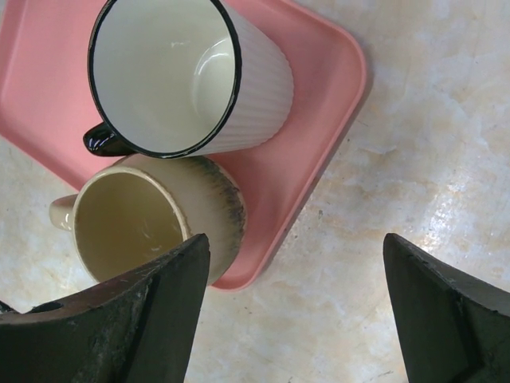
Going 10 cm along the direction the fingers point: short of the beige cup located at (154, 201) still? Answer in JSON. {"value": false}
Is the target, the beige cup located at (154, 201), left or right of where the fingers are? Answer in JSON. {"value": "left"}
If I'm looking through this camera, how far away is the pink tray located at (41, 111) (centimetres)? Roughly is fine. Answer in JSON. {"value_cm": 32}
What's the sideways correction so the jaws line up with the pink tray located at (41, 111) (centimetres)? Roughly is fine. Answer in JSON. Count right as positive. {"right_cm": -24}
